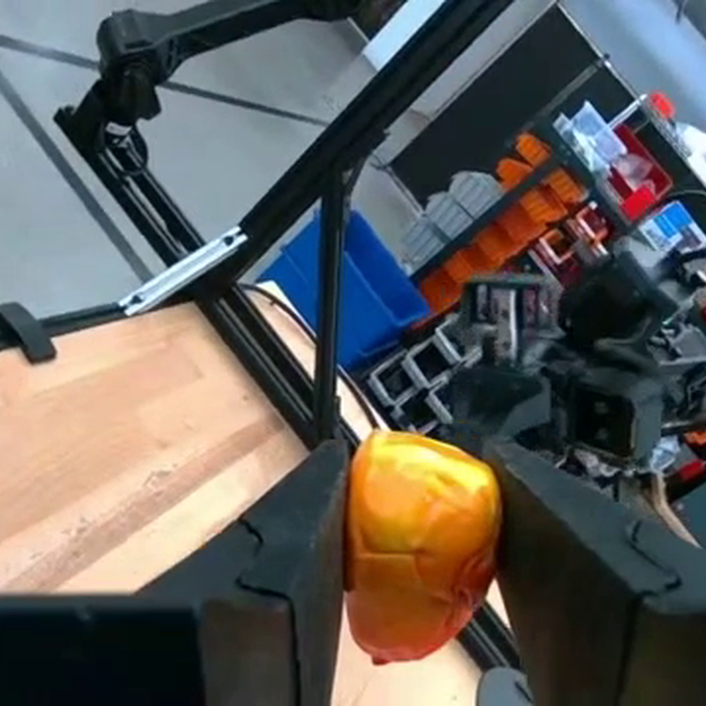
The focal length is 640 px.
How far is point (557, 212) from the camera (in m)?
2.598
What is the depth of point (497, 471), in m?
0.093
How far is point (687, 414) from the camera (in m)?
0.472
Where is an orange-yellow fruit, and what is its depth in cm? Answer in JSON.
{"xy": [422, 491], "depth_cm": 9.3}
